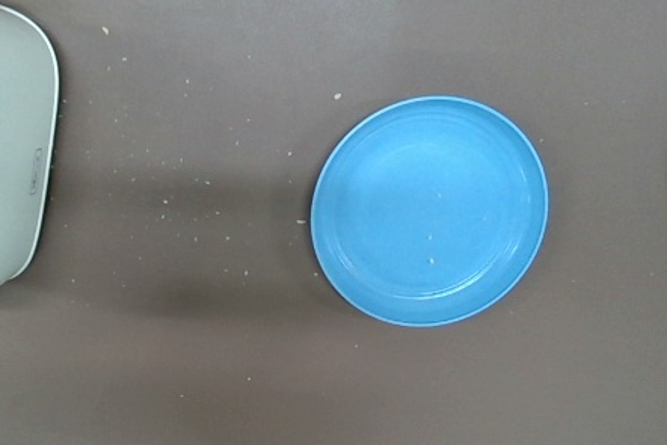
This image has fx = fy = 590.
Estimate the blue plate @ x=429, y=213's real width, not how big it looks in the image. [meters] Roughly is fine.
~0.20 meters.
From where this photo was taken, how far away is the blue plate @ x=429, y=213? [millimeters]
~507 millimeters.
